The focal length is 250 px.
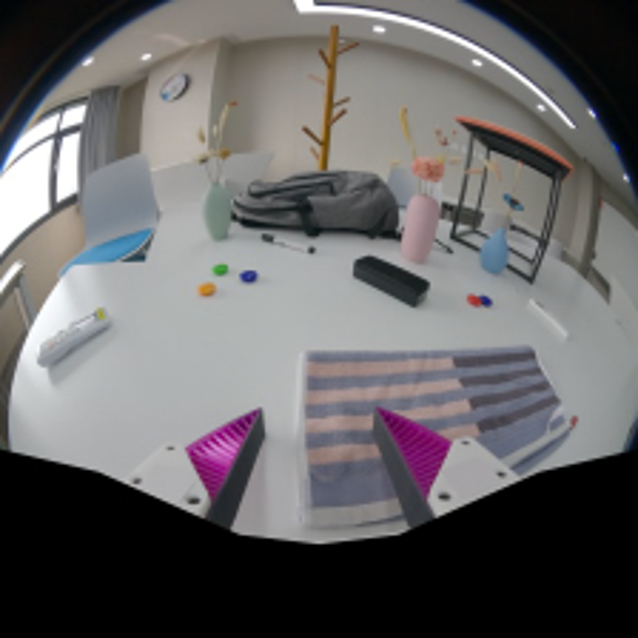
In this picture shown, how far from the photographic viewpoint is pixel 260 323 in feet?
1.045

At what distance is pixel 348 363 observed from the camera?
0.253 metres

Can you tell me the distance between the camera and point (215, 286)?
1.204 ft

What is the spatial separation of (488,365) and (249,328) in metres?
0.306

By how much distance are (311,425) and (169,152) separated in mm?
2880

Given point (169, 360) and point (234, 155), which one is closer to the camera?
point (169, 360)

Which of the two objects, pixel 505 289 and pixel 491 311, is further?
pixel 505 289

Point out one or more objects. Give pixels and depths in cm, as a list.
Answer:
- white table (257, 343): 28.7 cm
- grey-striped cloth towel (428, 400): 22.0 cm

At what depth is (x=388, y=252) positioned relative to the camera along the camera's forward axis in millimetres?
570

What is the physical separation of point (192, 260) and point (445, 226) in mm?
964

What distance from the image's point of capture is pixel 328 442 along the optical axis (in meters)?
0.184

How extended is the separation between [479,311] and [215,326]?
0.436m

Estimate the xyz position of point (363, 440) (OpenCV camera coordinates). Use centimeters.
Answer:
(3.6, 10.1, 18.7)

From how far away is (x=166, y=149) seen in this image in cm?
175.5

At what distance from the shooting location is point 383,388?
9.24 inches

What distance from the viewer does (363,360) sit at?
0.259 meters

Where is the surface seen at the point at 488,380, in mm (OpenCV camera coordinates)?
(198, 73, 236)

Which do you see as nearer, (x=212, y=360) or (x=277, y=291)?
(x=212, y=360)
